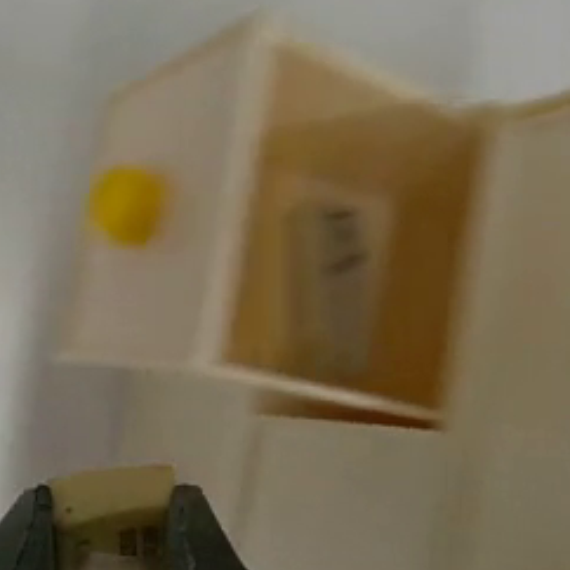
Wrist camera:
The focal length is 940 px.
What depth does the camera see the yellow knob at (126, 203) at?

21.0 centimetres

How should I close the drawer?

Push its front panel gently and straight in, keeping the gripper clear of the edges.

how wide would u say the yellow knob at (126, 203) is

1.8 centimetres

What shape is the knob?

The knob is round.

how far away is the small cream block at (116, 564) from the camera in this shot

13.9 centimetres

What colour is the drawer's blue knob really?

Yellow

